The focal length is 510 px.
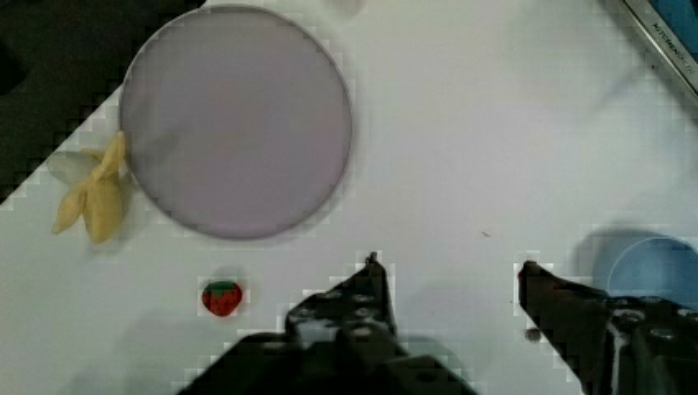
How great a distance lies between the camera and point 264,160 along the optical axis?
539mm

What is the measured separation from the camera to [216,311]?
0.53m

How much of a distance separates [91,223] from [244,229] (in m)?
0.15

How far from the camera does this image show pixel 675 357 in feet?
0.32

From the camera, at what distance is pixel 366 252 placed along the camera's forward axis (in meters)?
0.55

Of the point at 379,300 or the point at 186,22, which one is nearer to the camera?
the point at 379,300

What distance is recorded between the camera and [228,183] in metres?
0.54

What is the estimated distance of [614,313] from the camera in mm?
125

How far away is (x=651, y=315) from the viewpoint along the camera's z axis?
4.83 inches

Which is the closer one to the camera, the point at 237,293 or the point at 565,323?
the point at 565,323

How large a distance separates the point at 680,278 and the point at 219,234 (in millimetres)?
501

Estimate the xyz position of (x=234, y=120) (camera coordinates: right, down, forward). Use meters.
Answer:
(-0.129, -0.075, 0.535)

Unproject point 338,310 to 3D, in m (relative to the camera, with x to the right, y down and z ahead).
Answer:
(-0.004, 0.029, 0.123)

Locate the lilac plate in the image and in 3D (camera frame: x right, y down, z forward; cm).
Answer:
(236, 122), at (-12.7, -7.3, 53.5)

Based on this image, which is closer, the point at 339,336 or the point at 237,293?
the point at 339,336

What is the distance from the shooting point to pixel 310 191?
542 millimetres

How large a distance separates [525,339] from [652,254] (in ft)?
0.55

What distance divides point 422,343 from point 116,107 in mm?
409
